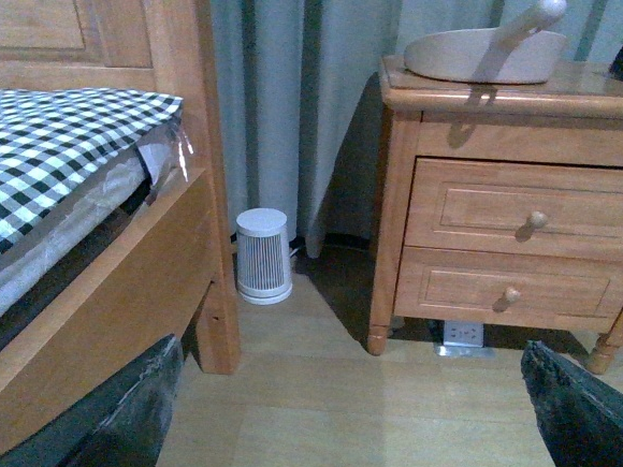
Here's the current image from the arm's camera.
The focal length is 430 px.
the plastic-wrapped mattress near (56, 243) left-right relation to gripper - Left.
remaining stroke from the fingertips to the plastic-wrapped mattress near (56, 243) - 200 millimetres.
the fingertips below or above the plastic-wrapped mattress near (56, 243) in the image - Below.
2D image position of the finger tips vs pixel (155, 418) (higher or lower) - Higher.
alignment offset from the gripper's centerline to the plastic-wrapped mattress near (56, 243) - 199 millimetres to the left, 77 millimetres down.
